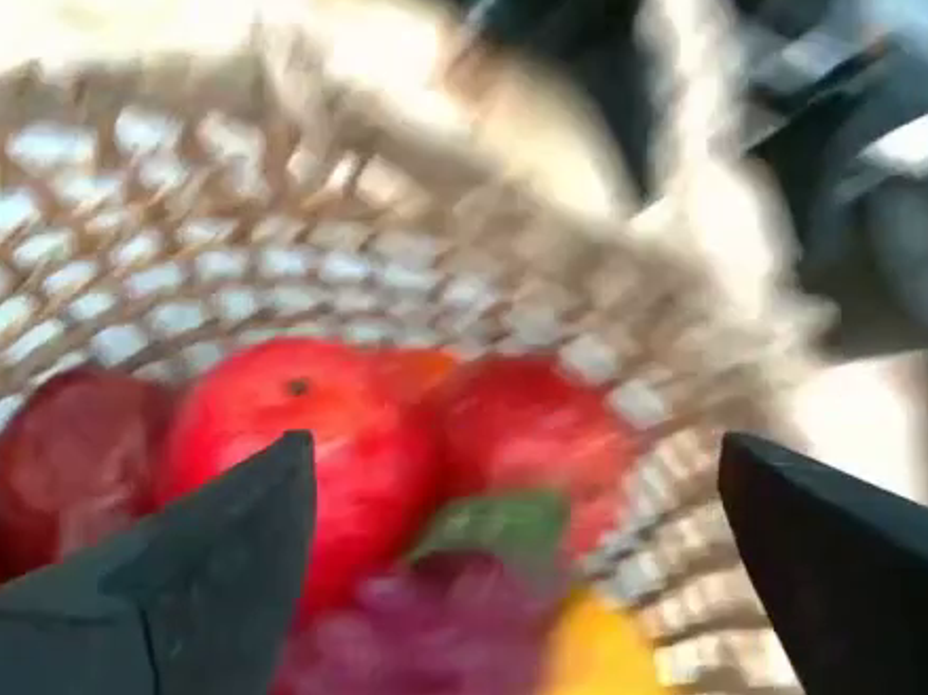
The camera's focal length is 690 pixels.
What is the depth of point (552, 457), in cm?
22.5
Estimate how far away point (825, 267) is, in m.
0.44
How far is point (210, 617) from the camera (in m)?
0.07
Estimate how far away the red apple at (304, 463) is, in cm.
19.9
